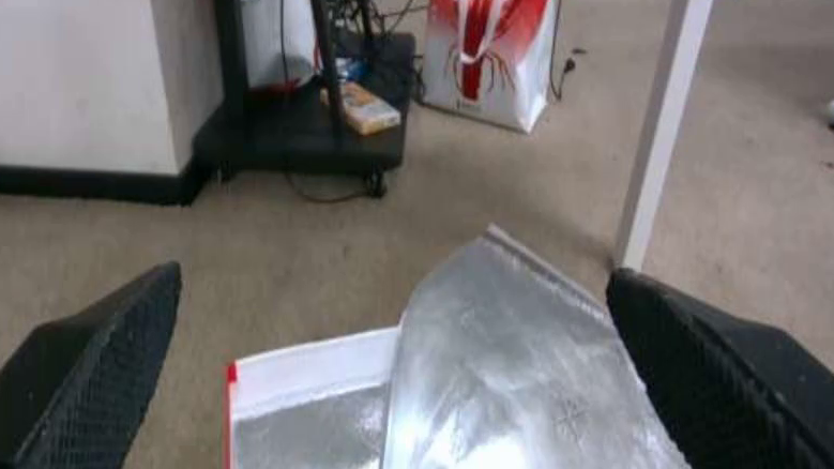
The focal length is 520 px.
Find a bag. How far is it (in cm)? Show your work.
Position in the image: (490, 6)
Edge pixels: (428, 23), (552, 36)
Size in the image = √((552 − 428)² + (36 − 23)²) = 125 px
Real size ≈ 28.9 cm
Depth = focal length × real size / size in the image = 520 × 28.9 / 125 = 120.2 cm
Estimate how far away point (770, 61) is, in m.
1.57
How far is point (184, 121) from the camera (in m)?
1.00
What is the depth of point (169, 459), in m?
0.60
